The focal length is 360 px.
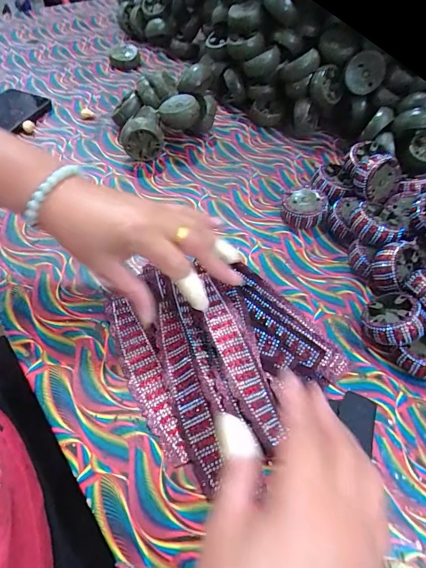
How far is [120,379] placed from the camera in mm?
301

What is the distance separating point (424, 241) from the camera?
385 mm

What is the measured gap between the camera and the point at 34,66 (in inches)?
24.93

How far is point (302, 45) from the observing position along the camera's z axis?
0.515 m

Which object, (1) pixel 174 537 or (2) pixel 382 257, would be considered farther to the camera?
(2) pixel 382 257

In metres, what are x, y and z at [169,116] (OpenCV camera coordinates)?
(-0.058, -0.223, 0.474)

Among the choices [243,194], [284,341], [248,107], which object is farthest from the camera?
[248,107]

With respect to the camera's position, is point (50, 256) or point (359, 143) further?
point (359, 143)

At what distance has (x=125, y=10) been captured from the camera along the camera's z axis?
0.741m

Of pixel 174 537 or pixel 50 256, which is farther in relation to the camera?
pixel 50 256

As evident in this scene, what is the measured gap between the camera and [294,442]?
0.180 metres

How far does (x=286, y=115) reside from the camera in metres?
0.544

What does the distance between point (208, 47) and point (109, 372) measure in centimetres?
54.5

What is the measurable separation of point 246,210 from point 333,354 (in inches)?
8.02

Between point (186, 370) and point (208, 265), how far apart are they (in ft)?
0.290

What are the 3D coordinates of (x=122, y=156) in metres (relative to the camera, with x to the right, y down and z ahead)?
(-0.120, -0.170, 0.477)

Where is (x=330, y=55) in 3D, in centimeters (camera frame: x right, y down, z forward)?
(16.2, -31.5, 49.2)

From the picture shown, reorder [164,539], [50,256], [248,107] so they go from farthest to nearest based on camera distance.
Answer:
[248,107] > [50,256] > [164,539]

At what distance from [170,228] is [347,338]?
0.648ft

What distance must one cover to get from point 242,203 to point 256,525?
353 mm

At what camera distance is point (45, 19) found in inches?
31.03

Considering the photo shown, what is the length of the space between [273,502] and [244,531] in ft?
0.057

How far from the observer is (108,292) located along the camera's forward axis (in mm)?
351
